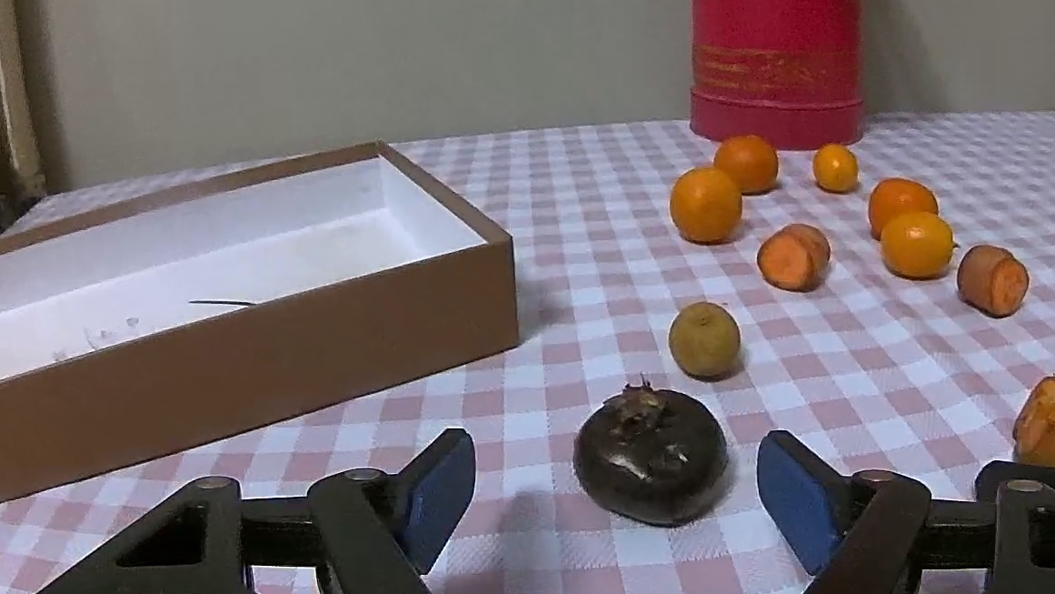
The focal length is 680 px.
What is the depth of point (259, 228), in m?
0.381
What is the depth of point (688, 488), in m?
0.173
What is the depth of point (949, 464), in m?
0.193
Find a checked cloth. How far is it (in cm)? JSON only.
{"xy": [1027, 197], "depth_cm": 41.9}
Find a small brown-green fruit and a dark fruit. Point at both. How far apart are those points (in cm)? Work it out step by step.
Small brown-green fruit: pixel (704, 340), depth: about 23.7 cm
Dark fruit: pixel (651, 457), depth: about 17.4 cm
Offset in the image plane: about 3.3 cm
Depth offset = 23.7 - 17.4 = 6.3 cm
Total distance = sqrt(offset in the image plane^2 + depth offset^2) = sqrt(3.3^2 + 6.3^2) = 7.1 cm
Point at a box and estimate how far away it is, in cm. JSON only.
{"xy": [472, 288], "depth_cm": 25.1}
